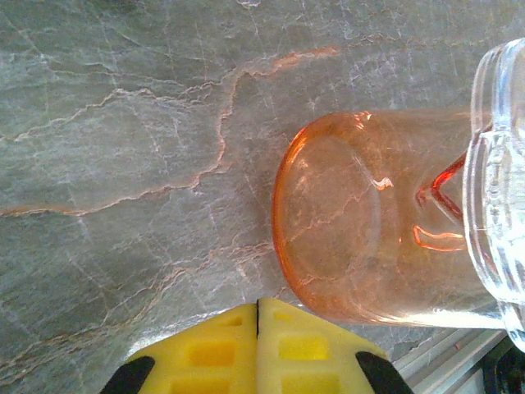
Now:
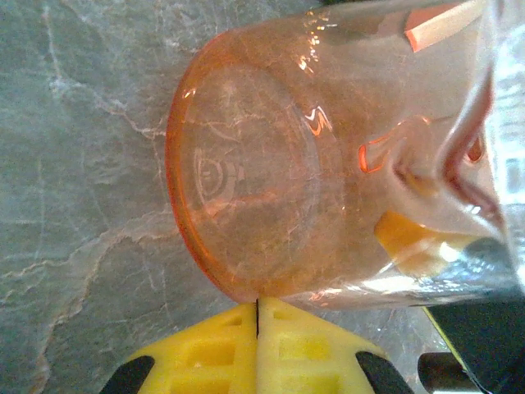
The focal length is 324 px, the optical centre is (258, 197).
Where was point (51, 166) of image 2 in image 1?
[201, 26]
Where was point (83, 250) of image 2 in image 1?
[226, 78]
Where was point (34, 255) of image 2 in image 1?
[204, 77]
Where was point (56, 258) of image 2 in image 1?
[214, 80]
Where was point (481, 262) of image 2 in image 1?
moved
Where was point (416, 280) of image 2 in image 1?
moved
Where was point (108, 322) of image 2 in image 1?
[247, 122]
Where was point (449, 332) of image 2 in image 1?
moved
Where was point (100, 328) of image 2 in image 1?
[243, 125]
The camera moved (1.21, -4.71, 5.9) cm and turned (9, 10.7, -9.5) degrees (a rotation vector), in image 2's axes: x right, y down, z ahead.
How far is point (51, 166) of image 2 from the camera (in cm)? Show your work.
Same point in image 1: (201, 26)
Lens distortion: small
Without the rotation = (201, 26) rotated by (-9, -10.7, 9.5) degrees = (167, 69)
Shift in x = 167 - 51 = 116 px
Pixels from centre = 167 - 258 = -91 px
Depth = (focal length * move right - pixels from centre * move ahead) / shift = (324 * 1.21 - (-91) * 5.9) / 116 = (392.04 - (-536.9)) / 116 = 928.94 / 116 = 8.0 cm
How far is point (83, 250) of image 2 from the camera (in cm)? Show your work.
Same point in image 1: (226, 78)
Lens distortion: small
Without the rotation = (226, 78) rotated by (-9, -10.7, 9.5) degrees = (182, 122)
Shift in y = 122 - 250 = -128 px
Pixels from centre = 122 - 197 = -75 px
Depth = (focal length * move down - pixels from centre * move ahead) / shift = (324 * (-4.71) - (-75) * 5.9) / (-128) = (-1526.04 - (-442.5)) / (-128) = -1083.54 / (-128) = 8.5 cm
